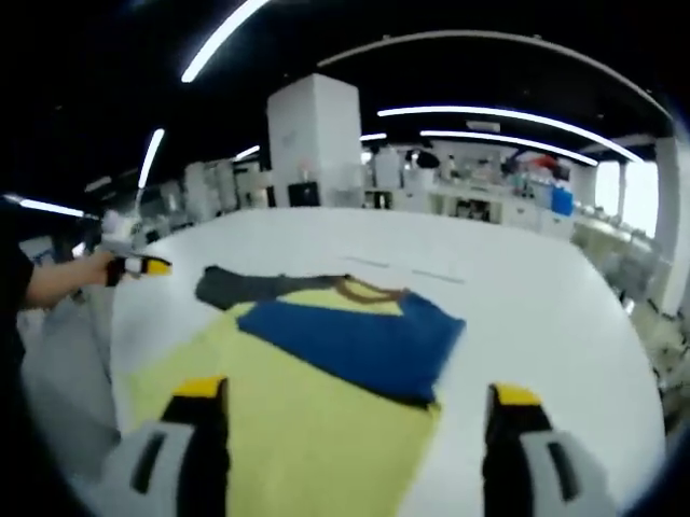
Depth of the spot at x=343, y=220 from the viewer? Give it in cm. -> 96.0 centimeters
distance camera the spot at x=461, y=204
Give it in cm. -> 429.6 centimeters
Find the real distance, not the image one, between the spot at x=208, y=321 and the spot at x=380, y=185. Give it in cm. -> 243.8 centimeters
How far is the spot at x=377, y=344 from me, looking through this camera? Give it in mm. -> 273 millimeters
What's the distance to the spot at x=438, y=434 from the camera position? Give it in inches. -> 6.2 inches
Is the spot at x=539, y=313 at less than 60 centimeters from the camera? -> Yes
